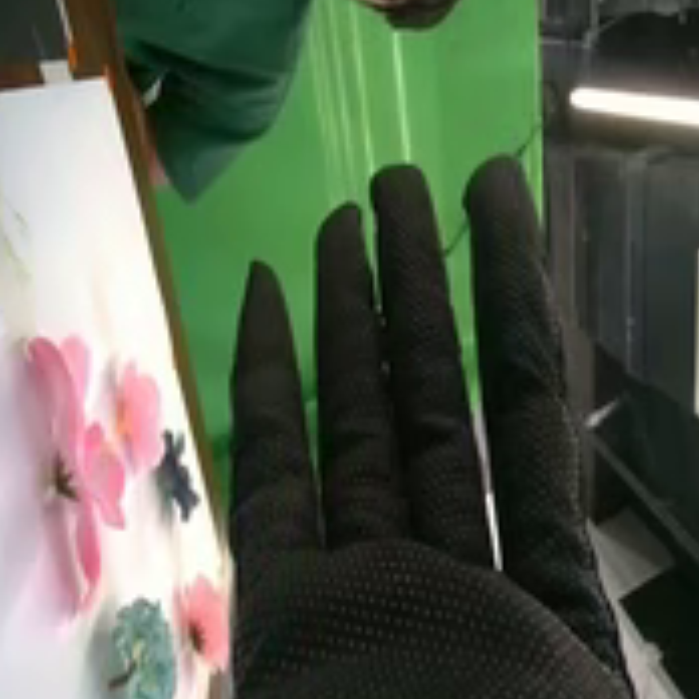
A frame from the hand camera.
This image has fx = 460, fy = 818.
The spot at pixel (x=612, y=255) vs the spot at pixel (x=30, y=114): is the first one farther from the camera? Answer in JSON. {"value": true}
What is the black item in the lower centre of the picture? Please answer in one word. Glove
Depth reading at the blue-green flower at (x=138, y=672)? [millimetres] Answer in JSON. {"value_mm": 260}
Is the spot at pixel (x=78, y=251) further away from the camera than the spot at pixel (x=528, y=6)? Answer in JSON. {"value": false}
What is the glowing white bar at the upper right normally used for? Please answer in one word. Illumination
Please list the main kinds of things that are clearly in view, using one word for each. Glove, flowers, light
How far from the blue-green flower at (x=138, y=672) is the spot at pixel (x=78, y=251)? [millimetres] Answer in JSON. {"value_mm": 148}
